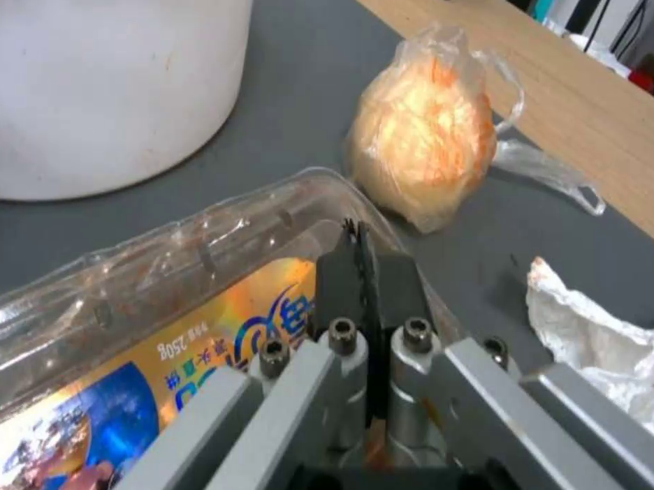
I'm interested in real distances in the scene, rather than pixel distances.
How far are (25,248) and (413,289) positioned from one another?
0.543ft

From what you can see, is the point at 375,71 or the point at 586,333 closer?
the point at 586,333

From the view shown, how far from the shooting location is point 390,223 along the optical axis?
19.6 cm

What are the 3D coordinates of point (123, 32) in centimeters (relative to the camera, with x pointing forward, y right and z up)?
(12.8, -7.7, 6.1)

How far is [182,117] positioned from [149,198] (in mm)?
35

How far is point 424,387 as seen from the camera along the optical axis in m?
0.092

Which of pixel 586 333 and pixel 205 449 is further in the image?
pixel 586 333

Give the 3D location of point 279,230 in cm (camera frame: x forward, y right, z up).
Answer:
(17.8, -2.5, 0.6)

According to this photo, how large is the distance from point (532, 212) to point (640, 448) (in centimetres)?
18.9

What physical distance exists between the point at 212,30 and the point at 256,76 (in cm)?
9.0

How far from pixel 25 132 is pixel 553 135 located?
1.185ft

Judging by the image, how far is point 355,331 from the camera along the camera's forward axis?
3.86 inches

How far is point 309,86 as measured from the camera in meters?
0.254

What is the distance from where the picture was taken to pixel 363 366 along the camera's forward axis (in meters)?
0.094

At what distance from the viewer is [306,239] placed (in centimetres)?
17.6

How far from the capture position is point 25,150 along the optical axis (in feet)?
0.450

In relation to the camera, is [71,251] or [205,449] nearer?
[205,449]

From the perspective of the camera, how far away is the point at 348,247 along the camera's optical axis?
0.140 m

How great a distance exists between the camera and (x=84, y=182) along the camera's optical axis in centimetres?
15.8

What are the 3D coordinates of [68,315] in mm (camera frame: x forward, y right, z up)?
(141, -108, -22)

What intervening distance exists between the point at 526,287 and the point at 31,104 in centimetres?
24.0

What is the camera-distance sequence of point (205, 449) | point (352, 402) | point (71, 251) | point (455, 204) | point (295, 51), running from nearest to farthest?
point (205, 449), point (352, 402), point (71, 251), point (455, 204), point (295, 51)

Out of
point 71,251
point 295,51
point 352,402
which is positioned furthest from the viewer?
point 295,51
